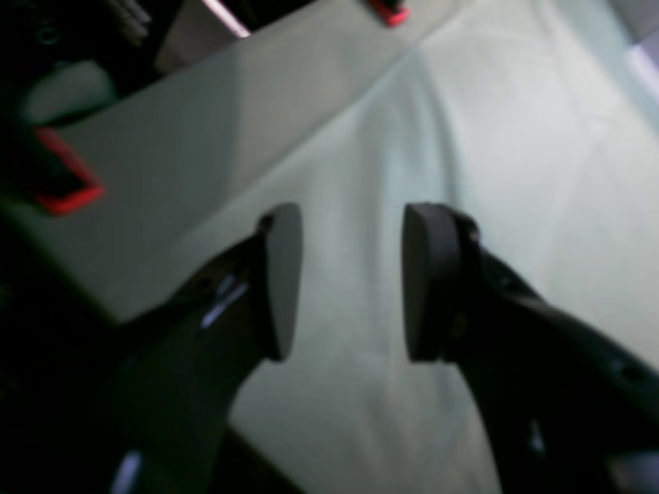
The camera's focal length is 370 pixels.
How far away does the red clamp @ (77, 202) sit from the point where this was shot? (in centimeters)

24.5 centimeters

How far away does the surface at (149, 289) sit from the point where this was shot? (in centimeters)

24.3 centimeters

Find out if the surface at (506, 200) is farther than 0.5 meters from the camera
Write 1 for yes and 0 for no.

0

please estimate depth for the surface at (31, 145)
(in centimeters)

23.5 centimeters

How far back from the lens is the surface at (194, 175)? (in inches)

10.9 inches

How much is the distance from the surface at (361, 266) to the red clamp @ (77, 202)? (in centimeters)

19.5 centimeters

